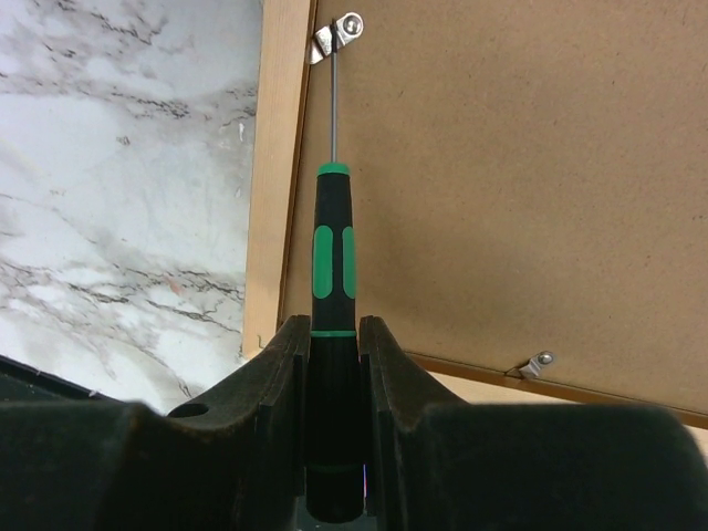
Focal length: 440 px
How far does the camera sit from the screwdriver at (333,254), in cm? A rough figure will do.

Approximately 12 cm.

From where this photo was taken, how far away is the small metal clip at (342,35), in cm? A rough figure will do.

Approximately 14 cm.

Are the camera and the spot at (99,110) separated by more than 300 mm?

No.

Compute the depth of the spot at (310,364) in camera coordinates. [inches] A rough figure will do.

Approximately 5 in.

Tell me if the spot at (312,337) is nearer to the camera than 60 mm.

No.

